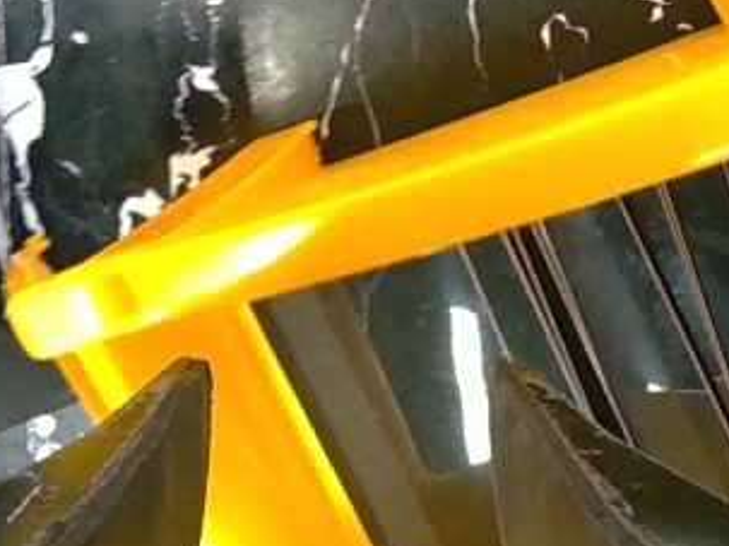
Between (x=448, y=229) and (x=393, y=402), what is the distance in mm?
105

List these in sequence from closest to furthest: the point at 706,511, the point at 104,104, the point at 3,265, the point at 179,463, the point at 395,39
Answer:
the point at 706,511 → the point at 179,463 → the point at 395,39 → the point at 104,104 → the point at 3,265

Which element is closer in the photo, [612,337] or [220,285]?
[220,285]

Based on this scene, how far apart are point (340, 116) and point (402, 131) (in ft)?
0.043

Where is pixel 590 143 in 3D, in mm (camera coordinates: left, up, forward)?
(-25, 14, 103)

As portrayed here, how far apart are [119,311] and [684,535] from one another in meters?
0.078

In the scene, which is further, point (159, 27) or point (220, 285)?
point (159, 27)

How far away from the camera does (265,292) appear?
0.120 m

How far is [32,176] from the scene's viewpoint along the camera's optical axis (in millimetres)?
212

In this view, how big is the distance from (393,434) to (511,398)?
0.292 feet

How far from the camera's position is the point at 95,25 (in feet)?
0.636

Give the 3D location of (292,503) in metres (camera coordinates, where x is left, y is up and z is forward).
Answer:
(0.016, -0.051, 0.208)

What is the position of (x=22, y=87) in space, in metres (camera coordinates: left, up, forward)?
(0.074, 0.040, 0.204)

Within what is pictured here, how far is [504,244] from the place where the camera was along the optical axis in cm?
18.9

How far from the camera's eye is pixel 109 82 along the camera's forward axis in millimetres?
198

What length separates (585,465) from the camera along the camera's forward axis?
98 millimetres

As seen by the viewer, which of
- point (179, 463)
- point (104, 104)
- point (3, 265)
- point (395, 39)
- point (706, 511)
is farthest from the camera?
point (3, 265)

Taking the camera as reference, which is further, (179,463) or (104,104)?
(104,104)

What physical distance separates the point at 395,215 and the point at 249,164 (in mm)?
66

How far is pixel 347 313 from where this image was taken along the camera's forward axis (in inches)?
8.05

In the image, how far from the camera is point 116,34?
0.193 m

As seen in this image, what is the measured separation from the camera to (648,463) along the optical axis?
10.1cm

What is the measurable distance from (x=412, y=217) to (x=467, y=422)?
106mm
